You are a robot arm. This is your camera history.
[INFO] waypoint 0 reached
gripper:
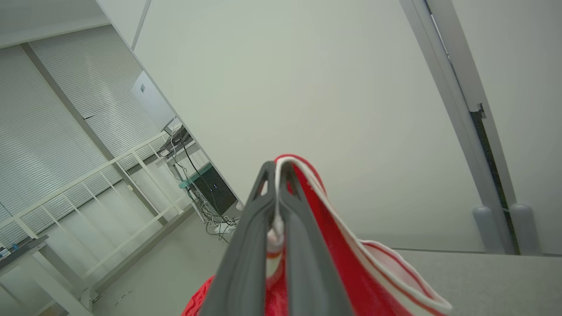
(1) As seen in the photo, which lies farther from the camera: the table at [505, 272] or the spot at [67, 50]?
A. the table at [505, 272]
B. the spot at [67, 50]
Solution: B
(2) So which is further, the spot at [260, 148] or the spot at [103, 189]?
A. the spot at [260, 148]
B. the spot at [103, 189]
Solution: B
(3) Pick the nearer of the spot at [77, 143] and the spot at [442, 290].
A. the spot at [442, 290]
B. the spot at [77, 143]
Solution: A
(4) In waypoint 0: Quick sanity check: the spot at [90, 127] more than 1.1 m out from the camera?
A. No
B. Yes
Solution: B
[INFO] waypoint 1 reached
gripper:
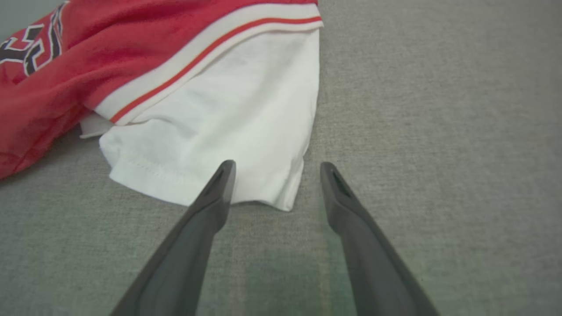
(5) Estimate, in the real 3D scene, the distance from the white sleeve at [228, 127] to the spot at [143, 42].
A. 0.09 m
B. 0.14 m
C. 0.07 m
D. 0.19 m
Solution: C
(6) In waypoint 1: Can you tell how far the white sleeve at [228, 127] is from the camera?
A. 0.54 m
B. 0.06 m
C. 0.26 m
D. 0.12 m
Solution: D
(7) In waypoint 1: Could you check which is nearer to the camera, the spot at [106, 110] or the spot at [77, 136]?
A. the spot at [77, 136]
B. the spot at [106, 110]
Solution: B
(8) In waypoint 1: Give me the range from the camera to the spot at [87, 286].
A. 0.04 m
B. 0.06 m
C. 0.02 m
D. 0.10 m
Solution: D
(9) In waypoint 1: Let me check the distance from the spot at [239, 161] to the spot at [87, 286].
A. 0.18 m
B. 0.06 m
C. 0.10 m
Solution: C
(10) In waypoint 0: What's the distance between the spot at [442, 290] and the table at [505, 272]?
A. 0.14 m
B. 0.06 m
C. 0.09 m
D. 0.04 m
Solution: C
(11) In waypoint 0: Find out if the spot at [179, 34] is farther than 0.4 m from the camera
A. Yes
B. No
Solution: A
